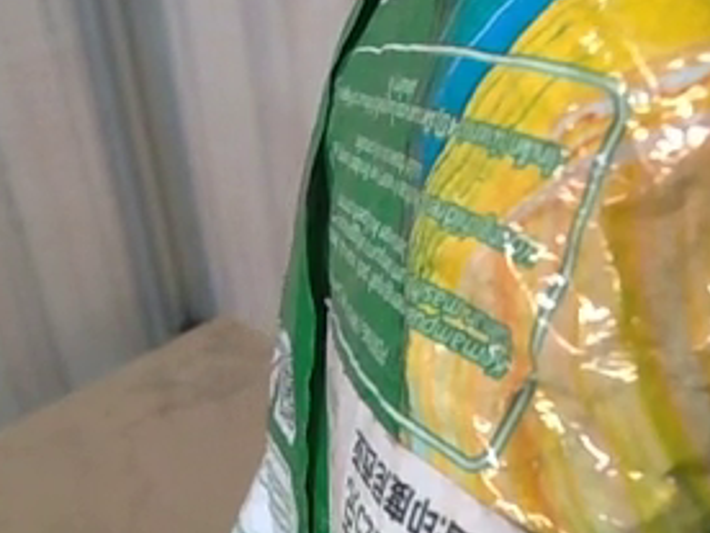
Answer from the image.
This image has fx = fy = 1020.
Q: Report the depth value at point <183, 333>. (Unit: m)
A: 1.050 meters
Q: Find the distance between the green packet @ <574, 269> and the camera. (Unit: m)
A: 0.059 meters
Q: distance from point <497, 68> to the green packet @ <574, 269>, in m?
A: 0.016 meters
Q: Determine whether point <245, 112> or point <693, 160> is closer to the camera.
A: point <693, 160>
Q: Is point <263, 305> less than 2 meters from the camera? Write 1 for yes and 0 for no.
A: 1
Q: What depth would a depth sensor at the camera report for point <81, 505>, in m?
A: 0.784 meters
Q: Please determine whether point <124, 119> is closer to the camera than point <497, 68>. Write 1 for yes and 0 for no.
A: 0
